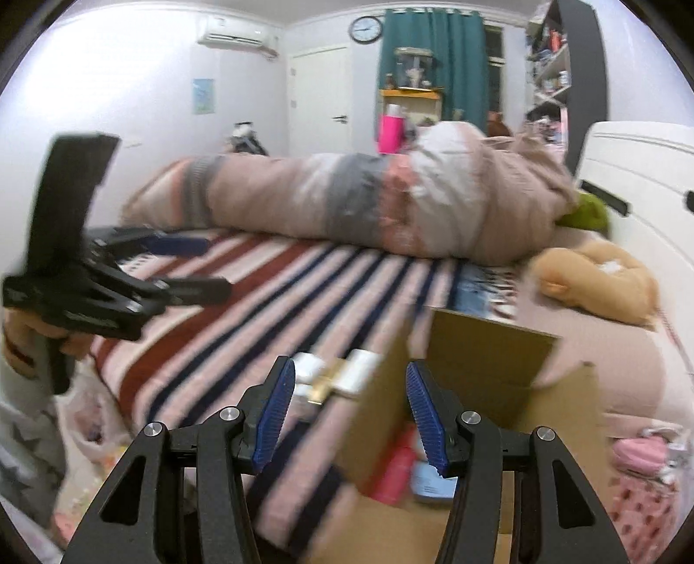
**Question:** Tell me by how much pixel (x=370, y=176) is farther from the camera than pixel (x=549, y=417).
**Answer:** 19.2 in

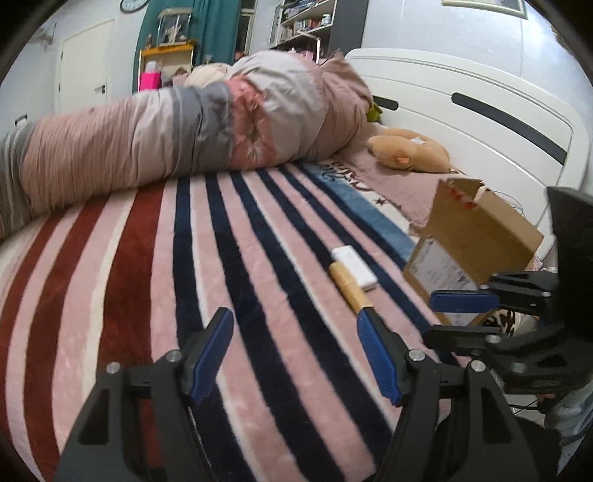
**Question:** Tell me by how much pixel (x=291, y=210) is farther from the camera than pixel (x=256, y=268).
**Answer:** 5.4 in

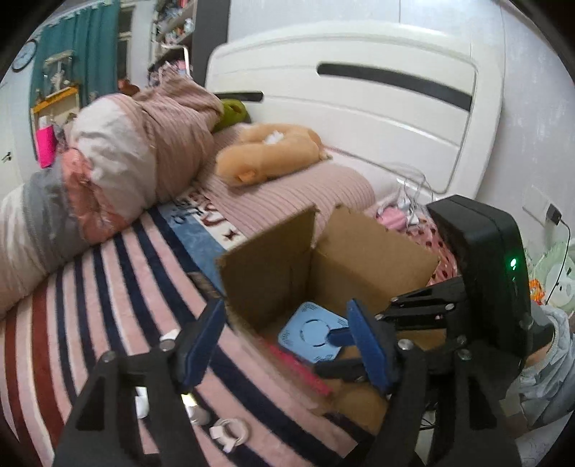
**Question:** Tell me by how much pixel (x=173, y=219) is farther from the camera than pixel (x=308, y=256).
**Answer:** 9.2 in

